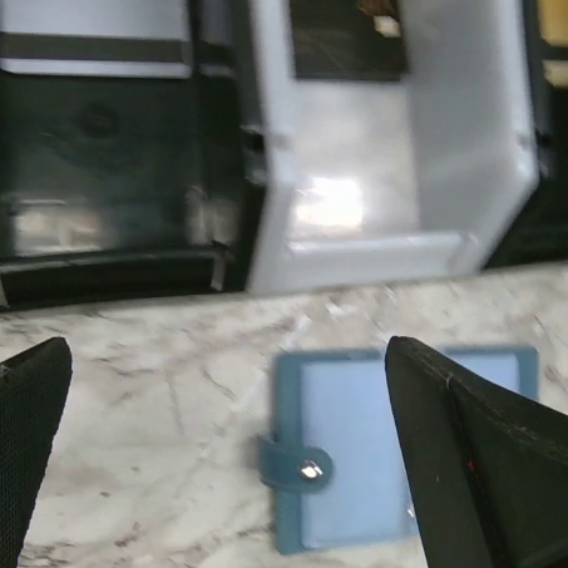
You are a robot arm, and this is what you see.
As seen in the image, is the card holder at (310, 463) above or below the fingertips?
The card holder at (310, 463) appears below the fingertips in the image.
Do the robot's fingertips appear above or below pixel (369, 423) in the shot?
In the shot, the robot's fingertips are above pixel (369, 423).
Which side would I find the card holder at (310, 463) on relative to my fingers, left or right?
To center on the card holder at (310, 463), the arm must translate right.
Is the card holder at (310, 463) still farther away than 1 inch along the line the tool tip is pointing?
No
